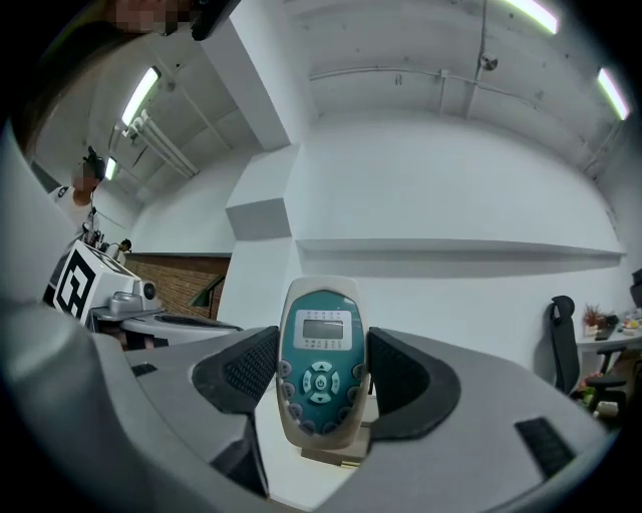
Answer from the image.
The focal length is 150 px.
Q: Compute the depth of the point at (346,208) in camera coordinates.
[a] 793 millimetres
[b] 2711 millimetres
[c] 1466 millimetres
[d] 429 millimetres
A: a
Q: Need depth of the point at (455,213) from the camera.
[a] 619 millimetres
[b] 1096 millimetres
A: a
Q: Tell me how far into the scene the point at (241,338) sits, measured from the camera.
[a] 127 millimetres
[b] 67 millimetres
A: b
Q: In this picture, how far from the camera is the point at (202,214)?
[a] 6012 millimetres
[b] 601 millimetres
[c] 1294 millimetres
[d] 2790 millimetres
A: c
Q: Looking at this photo, what's the depth of the point at (256,342)?
[a] 130 millimetres
[b] 67 millimetres
A: b
Q: Estimate the distance from the camera to the point at (457,271).
[a] 1282 millimetres
[b] 656 millimetres
A: b
Q: what depth is the point at (269,350) at
[a] 55 millimetres
[b] 28 millimetres
[c] 78 millimetres
[d] 39 millimetres
A: c
Q: How far would I have to move to get from the point at (241,338) to the point at (455,213) in a straight line?
[a] 2931 millimetres
[b] 1668 millimetres
[c] 949 millimetres
[d] 540 millimetres
A: c
